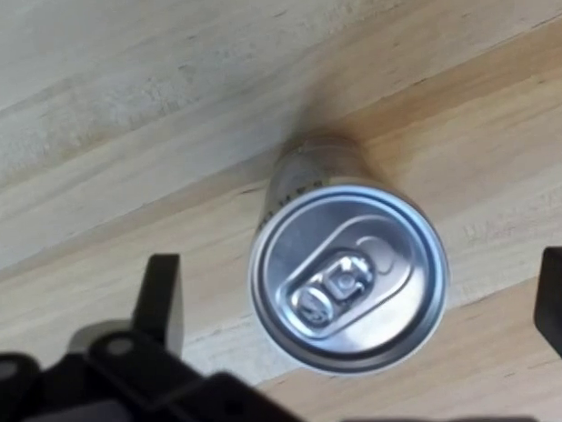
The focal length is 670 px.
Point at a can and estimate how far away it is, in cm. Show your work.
Position in the image: (347, 260)
Edge pixels: (268, 334), (405, 198)
Size in the image = √((405 − 268)² + (334 − 198)²) = 193 px
Actual size ≈ 5.5 cm
Depth = focal length × actual size ÷ size in the image = 670 × 5.5 ÷ 193 = 19.1 cm
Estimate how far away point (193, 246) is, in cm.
31.7
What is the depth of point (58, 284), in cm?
32.6
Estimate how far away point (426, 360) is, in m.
0.32
